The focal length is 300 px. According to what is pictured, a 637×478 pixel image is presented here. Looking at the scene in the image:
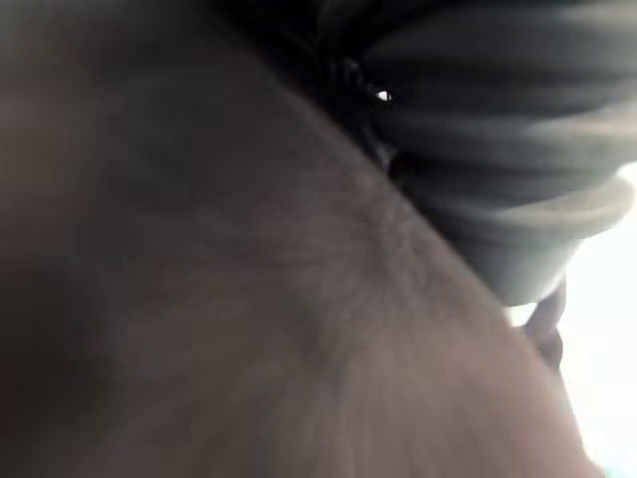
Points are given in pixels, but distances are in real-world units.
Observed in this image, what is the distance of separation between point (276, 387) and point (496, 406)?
0.059 m

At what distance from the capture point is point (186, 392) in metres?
0.063

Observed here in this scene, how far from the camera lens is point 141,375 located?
0.062 m

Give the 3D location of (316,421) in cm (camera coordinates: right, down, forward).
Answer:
(-0.2, 3.7, 6.5)

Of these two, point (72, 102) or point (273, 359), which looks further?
point (72, 102)

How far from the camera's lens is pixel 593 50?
0.083 m

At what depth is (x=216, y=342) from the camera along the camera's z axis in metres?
0.071

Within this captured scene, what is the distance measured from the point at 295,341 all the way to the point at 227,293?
0.022m

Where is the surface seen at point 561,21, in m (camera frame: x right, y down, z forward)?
(0.063, -0.061, 0.081)

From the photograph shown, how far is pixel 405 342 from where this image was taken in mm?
84

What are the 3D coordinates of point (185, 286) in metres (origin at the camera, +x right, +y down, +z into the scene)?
(-0.036, 0.010, 0.076)

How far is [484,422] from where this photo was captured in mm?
77

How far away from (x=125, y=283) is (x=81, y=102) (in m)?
0.071

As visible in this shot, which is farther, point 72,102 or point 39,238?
point 72,102

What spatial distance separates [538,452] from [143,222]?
11.9 centimetres

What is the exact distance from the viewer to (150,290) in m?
0.073

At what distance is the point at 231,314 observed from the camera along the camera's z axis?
0.248 feet

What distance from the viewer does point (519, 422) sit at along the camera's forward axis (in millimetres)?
80

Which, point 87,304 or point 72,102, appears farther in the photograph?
point 72,102

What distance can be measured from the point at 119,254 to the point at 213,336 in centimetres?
3.2

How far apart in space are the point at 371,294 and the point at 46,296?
0.258 feet
